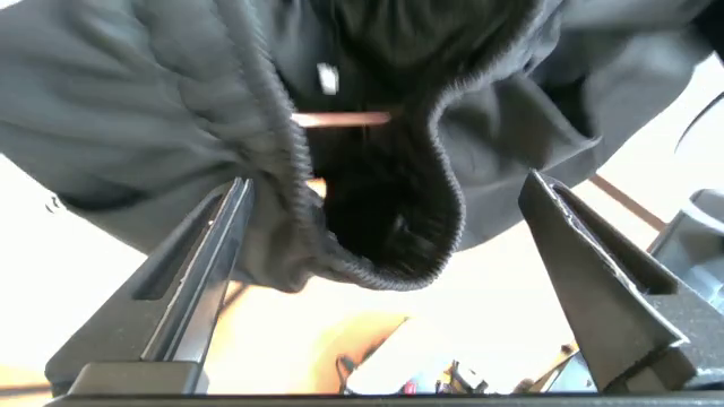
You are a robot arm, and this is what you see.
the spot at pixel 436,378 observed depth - 0.94 m.
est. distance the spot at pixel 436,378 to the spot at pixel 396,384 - 0.10 m.
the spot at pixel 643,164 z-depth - 1.28 m.
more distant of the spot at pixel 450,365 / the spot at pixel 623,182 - The spot at pixel 623,182.
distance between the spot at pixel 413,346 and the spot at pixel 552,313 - 0.63 m.
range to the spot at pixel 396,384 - 0.93 m.
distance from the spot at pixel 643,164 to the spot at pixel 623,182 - 0.13 m.
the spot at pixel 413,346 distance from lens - 0.97 m.
